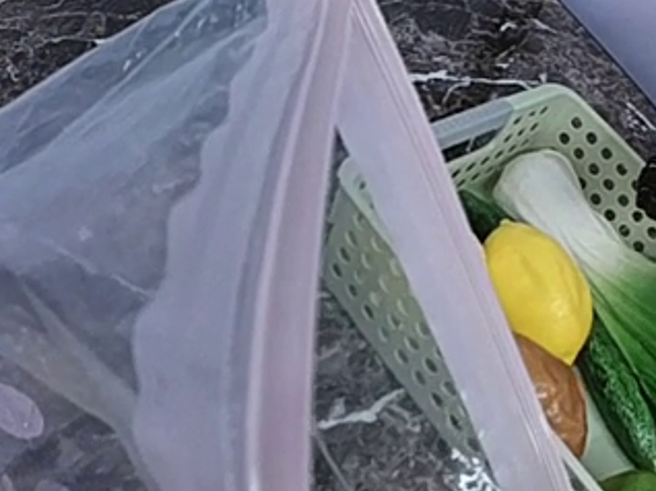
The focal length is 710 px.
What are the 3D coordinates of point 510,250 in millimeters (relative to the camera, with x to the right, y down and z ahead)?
(100, 3, 380)

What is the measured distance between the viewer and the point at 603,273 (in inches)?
16.17

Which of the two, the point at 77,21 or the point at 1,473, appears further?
the point at 77,21

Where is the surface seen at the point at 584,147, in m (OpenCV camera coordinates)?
(0.168, -0.062, 0.438)

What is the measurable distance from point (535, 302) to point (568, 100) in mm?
146

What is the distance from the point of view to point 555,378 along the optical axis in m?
0.341

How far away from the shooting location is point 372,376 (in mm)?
370

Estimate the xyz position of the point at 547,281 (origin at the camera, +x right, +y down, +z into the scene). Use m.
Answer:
(0.118, 0.020, 0.369)

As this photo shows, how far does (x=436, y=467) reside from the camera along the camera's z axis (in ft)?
1.155

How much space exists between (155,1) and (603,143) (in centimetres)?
34.2

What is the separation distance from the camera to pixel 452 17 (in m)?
0.616

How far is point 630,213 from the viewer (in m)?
0.440

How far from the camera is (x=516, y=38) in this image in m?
0.629

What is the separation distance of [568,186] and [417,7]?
25.1cm

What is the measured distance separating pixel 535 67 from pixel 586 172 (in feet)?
0.650

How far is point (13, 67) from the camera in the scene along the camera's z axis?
430 millimetres

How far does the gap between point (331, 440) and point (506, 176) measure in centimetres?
20.9

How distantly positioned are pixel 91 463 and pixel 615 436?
0.300m

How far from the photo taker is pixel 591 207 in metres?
0.455
